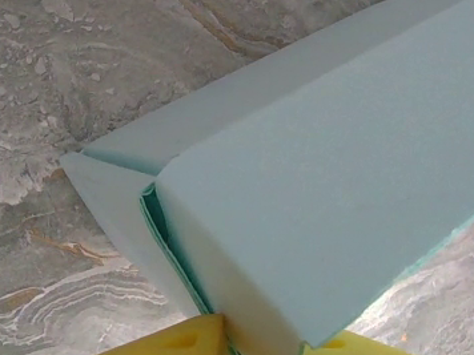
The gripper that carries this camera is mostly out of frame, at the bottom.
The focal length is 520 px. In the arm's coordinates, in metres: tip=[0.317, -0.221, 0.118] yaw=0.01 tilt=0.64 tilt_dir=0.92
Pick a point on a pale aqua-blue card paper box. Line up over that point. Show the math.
Pale aqua-blue card paper box: at (272, 198)
Where the gripper would land: (249, 346)
Gap right in the picture: about -0.003 m
Gap up in the picture: about 0.027 m
Picture right, in the arm's axes = (cos(yaw), sin(yaw)) = (cos(0.01), sin(0.01)) = (1.000, 0.010)
Picture up, in the arm's axes = (-sin(yaw), cos(yaw)) = (-0.010, 1.000)
Move = gap right * picture right + gap up * picture up = -0.003 * (1.000, 0.010) + 0.027 * (-0.010, 1.000) = (-0.003, 0.027) m
Target = tip + move = (0.317, -0.221) + (-0.003, 0.027) = (0.314, -0.194) m
Length of the move = sqrt((-0.003)^2 + 0.027^2) = 0.027 m
Lined up before the move (within 0.02 m)? 0.027 >= 0.02, so no
